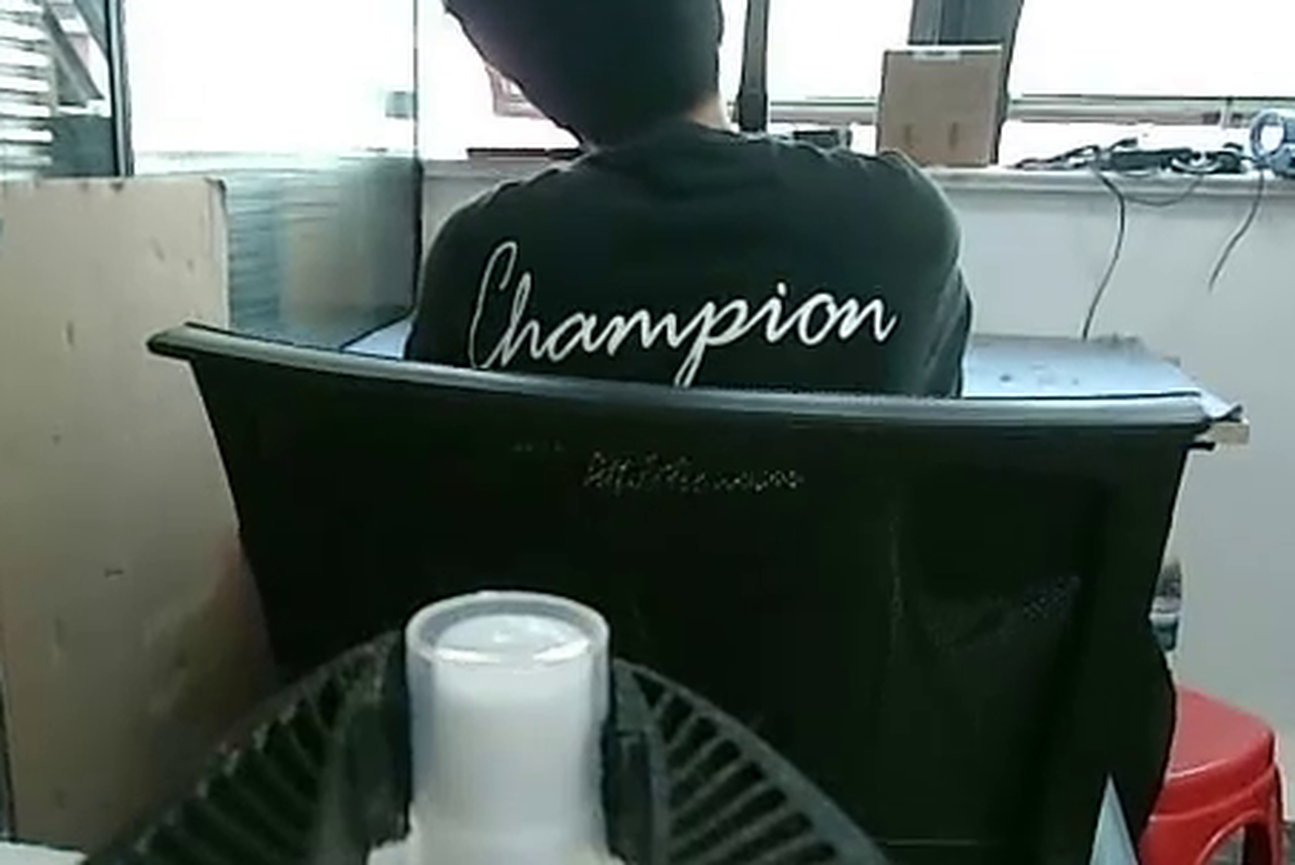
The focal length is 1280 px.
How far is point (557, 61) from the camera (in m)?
0.90
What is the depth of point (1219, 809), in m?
1.33
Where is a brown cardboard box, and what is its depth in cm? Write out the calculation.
Position in the image: (942, 95)
Opposite edges: (879, 107), (999, 107)
Span in pixels = 999 - 879 = 120 px
Actual span: about 17.4 cm
Depth = focal length * actual span / span in pixels = 1280 * 17.4 / 120 = 185.6 cm
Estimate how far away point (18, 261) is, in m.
1.16
